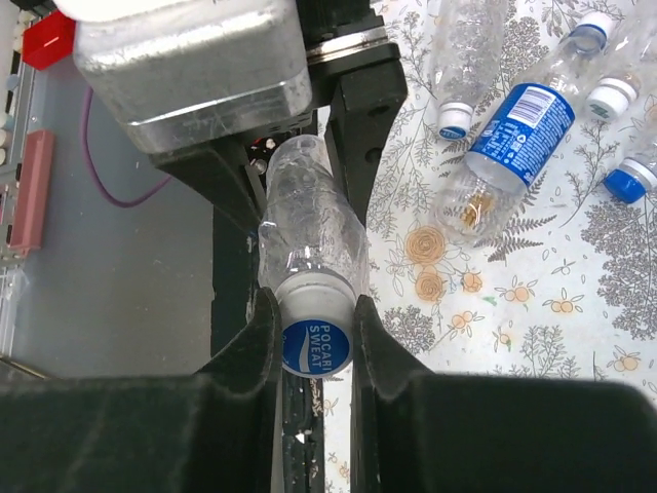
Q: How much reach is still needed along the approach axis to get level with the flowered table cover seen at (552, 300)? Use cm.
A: 11.2 cm
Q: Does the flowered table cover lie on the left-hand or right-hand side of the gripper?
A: right
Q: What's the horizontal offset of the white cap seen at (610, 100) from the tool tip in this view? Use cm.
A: right: 22.9 cm
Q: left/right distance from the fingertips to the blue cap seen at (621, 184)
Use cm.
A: right: 23.6 cm
